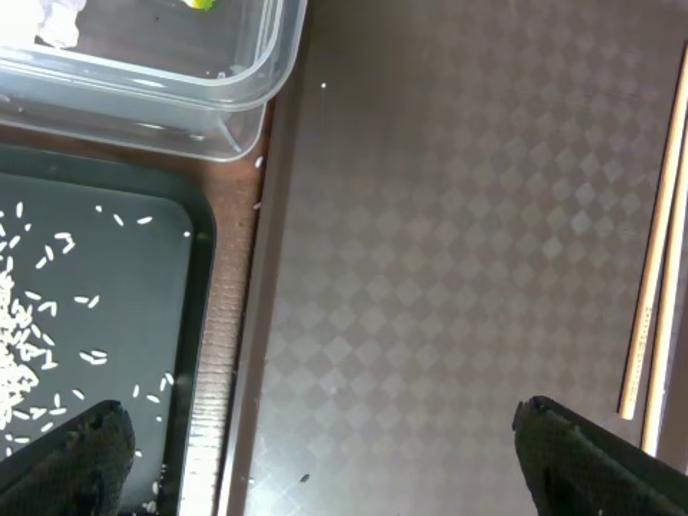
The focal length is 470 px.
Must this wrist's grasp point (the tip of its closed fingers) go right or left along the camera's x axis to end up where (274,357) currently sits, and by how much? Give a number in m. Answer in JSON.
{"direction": "left", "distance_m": 0.031}

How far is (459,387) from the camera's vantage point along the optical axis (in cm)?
27.6

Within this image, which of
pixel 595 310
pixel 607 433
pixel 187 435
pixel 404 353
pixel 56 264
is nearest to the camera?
pixel 607 433

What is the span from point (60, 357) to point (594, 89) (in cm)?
33.2

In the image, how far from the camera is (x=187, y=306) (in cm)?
22.7

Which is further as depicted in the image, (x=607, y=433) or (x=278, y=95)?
(x=278, y=95)

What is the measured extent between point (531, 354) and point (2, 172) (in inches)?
11.74

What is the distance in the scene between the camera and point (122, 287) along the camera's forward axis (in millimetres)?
218

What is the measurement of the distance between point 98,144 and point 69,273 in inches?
2.43

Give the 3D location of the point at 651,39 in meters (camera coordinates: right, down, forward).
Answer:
(0.192, -0.137, 0.299)

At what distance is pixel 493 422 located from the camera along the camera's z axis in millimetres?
285

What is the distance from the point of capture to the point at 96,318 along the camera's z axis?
0.215m

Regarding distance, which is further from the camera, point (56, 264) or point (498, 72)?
point (498, 72)

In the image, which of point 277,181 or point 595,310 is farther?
point 595,310

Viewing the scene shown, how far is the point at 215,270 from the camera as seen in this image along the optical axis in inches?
9.09

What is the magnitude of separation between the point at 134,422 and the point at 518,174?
0.249 meters

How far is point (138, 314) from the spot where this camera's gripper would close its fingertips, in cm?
15.7

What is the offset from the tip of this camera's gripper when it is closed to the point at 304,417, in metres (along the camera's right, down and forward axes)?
(-0.016, 0.052, 0.154)

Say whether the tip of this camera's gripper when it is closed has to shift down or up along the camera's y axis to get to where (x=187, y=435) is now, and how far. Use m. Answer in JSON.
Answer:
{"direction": "down", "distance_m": 0.055}

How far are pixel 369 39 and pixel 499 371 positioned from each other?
0.204 meters

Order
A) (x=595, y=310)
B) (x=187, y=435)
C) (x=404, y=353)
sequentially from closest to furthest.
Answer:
(x=187, y=435) < (x=404, y=353) < (x=595, y=310)

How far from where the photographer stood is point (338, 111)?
244mm

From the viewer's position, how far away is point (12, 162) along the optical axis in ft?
0.657

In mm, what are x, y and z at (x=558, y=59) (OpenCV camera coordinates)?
(127, -118, 281)

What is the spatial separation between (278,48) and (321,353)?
160mm

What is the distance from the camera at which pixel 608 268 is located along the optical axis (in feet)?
0.990

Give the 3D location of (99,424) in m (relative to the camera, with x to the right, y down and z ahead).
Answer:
(-0.048, 0.032, 0.087)
